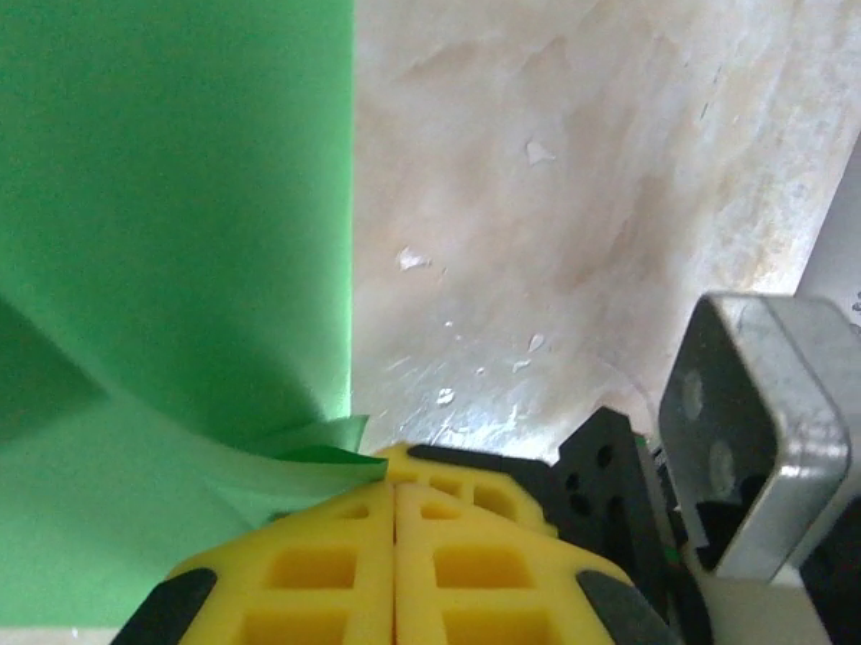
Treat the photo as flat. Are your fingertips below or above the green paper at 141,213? below
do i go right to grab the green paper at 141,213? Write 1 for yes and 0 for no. 0
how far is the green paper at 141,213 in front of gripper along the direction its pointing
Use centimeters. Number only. 2.1
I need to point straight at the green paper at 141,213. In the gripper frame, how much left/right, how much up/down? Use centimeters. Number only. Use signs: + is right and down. -4.2, -4.4
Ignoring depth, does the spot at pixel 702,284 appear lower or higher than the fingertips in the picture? higher
